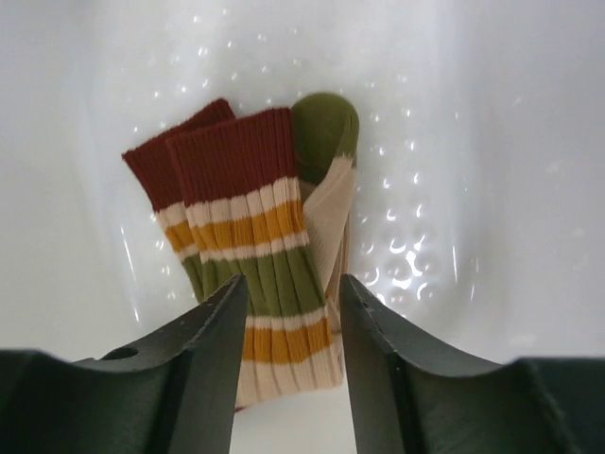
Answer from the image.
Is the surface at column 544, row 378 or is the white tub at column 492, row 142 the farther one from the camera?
Probably the white tub at column 492, row 142.
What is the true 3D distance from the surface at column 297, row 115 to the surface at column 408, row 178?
roughly 7.0 centimetres
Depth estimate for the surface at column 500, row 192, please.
I'd estimate 19.7 centimetres.
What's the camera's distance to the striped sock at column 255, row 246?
Around 19.1 centimetres.
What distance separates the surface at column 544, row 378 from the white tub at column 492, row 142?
It comes to 18.8 centimetres.
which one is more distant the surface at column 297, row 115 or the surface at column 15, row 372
the surface at column 297, row 115
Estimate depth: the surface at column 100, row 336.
24.4 centimetres or so.
